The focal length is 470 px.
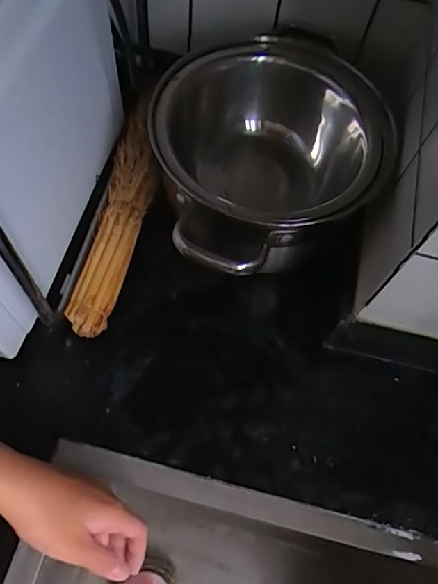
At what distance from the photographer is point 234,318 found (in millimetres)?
514

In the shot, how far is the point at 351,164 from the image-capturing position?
45.1cm

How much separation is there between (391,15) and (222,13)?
186 mm

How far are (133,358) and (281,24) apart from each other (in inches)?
16.17

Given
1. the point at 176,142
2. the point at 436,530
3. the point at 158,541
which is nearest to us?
the point at 436,530

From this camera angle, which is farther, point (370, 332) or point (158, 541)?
point (158, 541)

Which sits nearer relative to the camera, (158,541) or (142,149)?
(142,149)

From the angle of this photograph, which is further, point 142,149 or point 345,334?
point 142,149

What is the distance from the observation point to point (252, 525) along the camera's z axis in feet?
1.95

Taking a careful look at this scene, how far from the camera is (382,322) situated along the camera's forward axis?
0.44m

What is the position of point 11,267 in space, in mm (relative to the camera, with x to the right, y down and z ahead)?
(-152, -18, 341)

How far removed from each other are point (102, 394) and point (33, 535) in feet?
0.51

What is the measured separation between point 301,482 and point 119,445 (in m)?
0.17

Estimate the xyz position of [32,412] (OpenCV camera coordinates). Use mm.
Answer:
(-176, 114, 440)

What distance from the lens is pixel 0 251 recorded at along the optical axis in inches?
12.71

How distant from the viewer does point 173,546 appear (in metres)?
0.58

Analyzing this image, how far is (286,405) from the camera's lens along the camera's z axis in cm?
46.6

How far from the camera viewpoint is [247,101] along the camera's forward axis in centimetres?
49.8

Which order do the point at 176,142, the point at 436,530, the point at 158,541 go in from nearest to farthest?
the point at 436,530, the point at 176,142, the point at 158,541

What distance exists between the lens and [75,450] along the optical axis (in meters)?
0.43

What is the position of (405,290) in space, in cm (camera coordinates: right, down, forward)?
(16.5, -0.2, 41.1)

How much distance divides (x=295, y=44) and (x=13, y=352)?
408 mm

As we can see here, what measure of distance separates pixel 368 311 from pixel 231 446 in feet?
0.59
